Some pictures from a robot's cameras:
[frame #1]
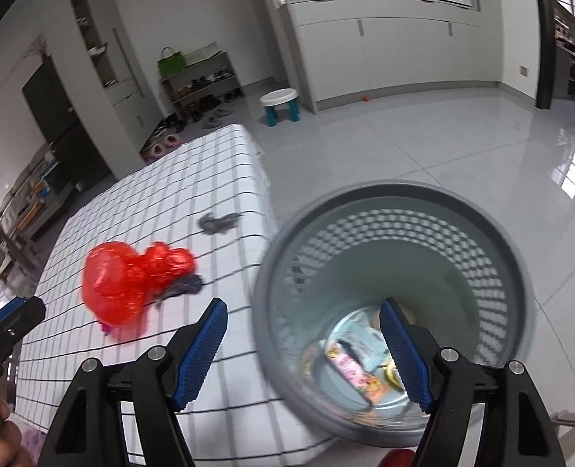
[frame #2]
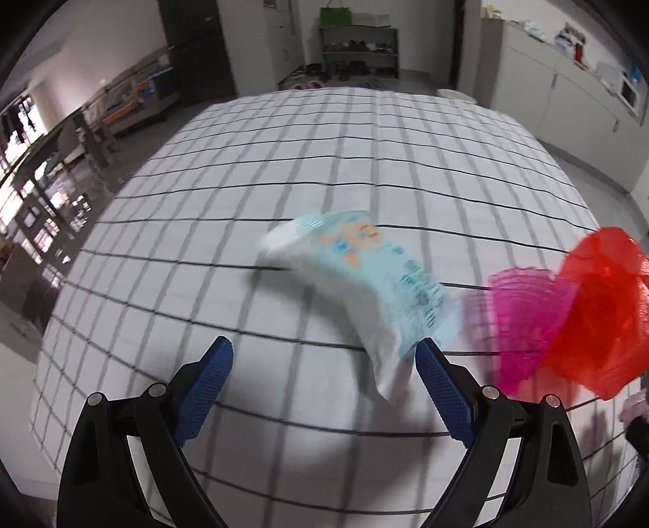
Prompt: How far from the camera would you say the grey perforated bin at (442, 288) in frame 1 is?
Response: I'd say 301 mm.

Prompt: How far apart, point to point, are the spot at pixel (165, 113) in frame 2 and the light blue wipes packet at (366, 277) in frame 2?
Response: roughly 3054 mm

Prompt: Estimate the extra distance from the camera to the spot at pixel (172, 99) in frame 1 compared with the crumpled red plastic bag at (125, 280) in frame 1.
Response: 2132 mm farther.

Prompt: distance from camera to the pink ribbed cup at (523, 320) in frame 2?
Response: 112 mm, roughly.

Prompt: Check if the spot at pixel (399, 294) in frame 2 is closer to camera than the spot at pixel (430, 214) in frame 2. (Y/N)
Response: Y

